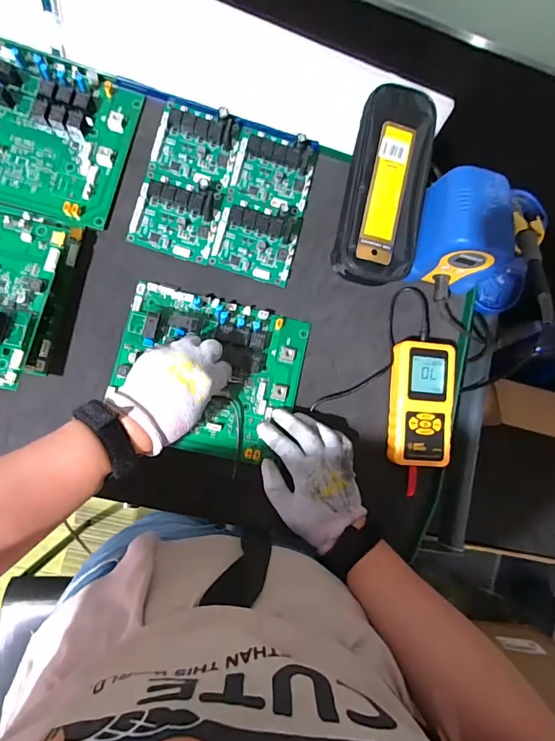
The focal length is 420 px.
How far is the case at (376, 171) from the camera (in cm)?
49.7
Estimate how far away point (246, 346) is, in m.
0.444
